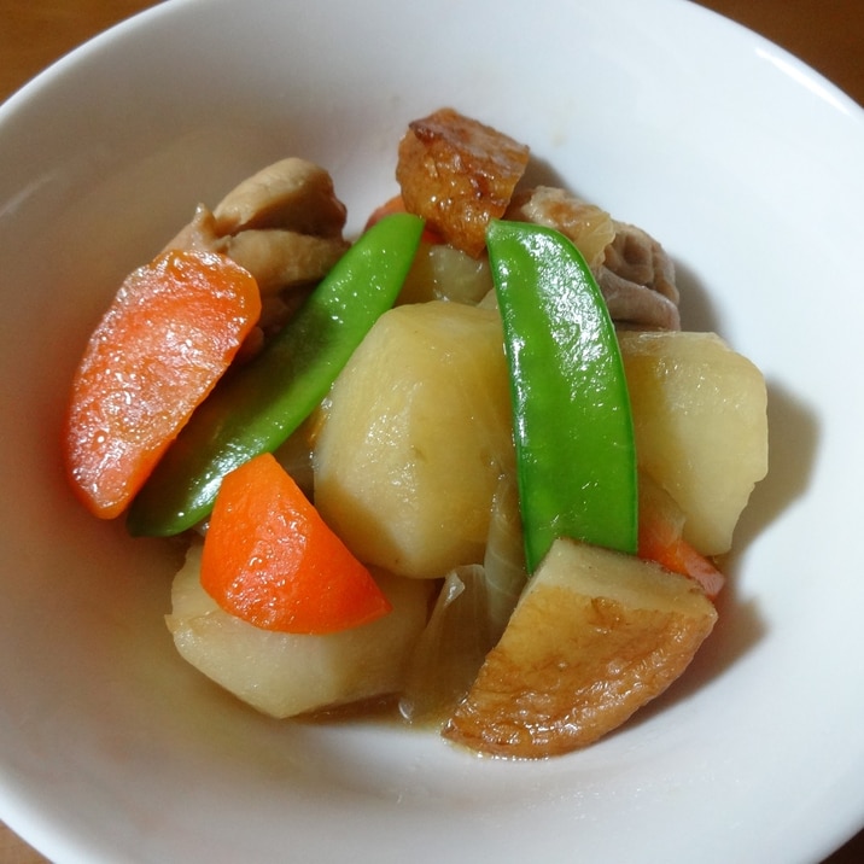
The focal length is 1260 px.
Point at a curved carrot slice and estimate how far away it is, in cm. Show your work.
Location: (152, 371)
Endpoints: (80, 496), (220, 255)
Apparent span = sqrt((220 - 80)^2 + (496 - 255)^2) = 279 px
Actual span: about 4.6 cm
Depth = focal length * actual span / apparent span = 1260 * 4.6 / 279 = 20.8 cm
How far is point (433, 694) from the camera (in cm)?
20.6
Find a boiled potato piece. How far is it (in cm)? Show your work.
Location: (418, 438)
Endpoints: (391, 571), (444, 303)
Apparent span = sqrt((444 - 391)^2 + (571 - 303)^2) = 273 px
Actual span: about 4.4 cm
Depth = focal length * actual span / apparent span = 1260 * 4.4 / 273 = 20.3 cm
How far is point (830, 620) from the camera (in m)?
0.184
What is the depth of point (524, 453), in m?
0.199
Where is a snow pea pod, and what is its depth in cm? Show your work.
Location: (564, 395)
Endpoints: (532, 226), (590, 542)
Apparent span = sqrt((590 - 532)^2 + (542 - 226)^2) = 321 px
Actual span: about 5.1 cm
Depth = focal length * actual span / apparent span = 1260 * 5.1 / 321 = 20.0 cm
